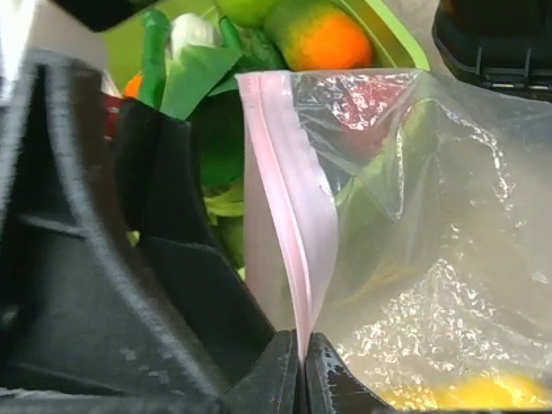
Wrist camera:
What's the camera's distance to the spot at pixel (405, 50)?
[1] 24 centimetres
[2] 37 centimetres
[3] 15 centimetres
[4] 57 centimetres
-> 2
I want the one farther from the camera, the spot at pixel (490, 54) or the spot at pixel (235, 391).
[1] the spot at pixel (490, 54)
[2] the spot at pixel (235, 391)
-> 1
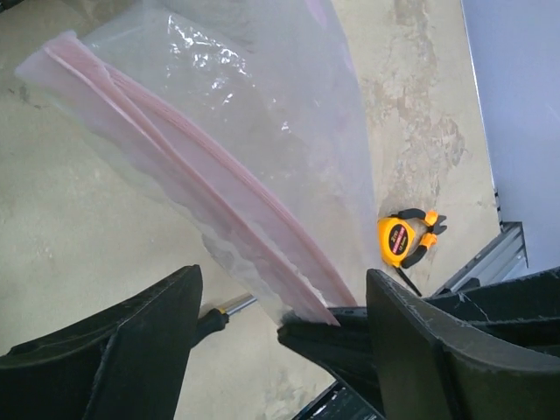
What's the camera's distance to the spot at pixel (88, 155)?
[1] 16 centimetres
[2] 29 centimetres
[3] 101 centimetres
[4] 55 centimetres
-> 2
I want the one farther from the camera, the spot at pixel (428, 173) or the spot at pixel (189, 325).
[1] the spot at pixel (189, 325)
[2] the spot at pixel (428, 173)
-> 2
